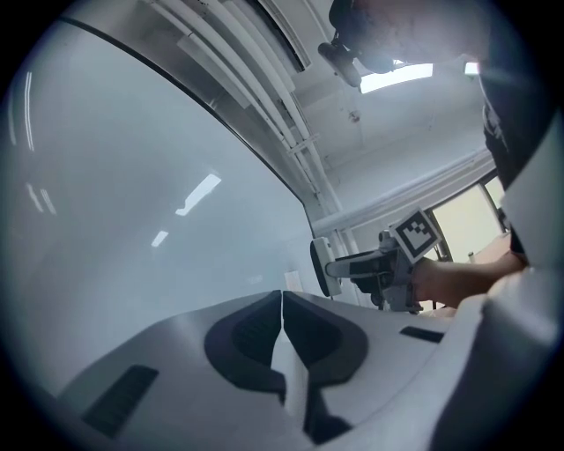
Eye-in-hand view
Please tell me the depth of the eraser at (x=319, y=269) as seen from the camera. Reply in plain English.
Estimated at 0.238 m.
What is the direct line distance between pixel (x=184, y=166) and the eraser at (x=319, y=269)? Reply in plain English.
roughly 0.262 m
Checking: how far is pixel (x=255, y=283) from my camera right now? Reply in plain English.
Looks like 0.165 m.
Which object, pixel (x=241, y=173) or pixel (x=213, y=259), has more distance to the camera? Reply in plain English.
I think pixel (x=241, y=173).
what depth is pixel (x=255, y=240) at
Reply in plain English.
0.200 m, roughly.
Estimate, in the real 3D scene, the distance from pixel (x=213, y=259) to pixel (x=255, y=283). Reply in plain English.
It's about 0.067 m.
how far away is pixel (x=174, y=247) from the camera in this shot
Reply in plain English.
About 0.095 m from the camera.
